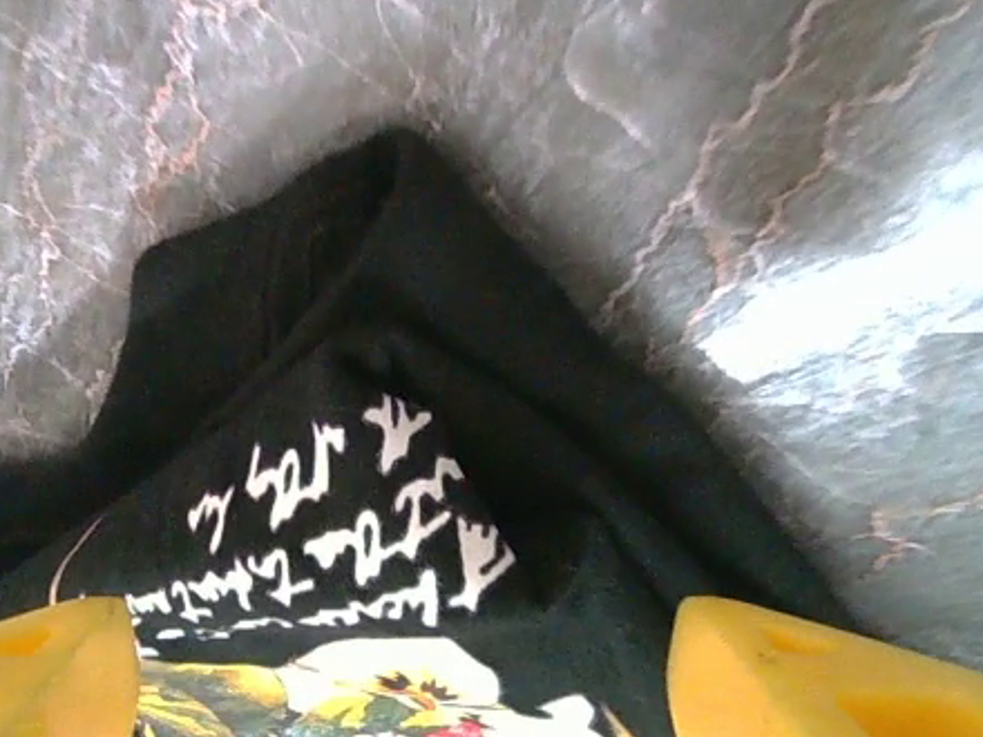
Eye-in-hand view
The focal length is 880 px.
Quick sanity check: is the cloth located at <392, 452> closer than 4 cm to the end effector tips? True or false?
true
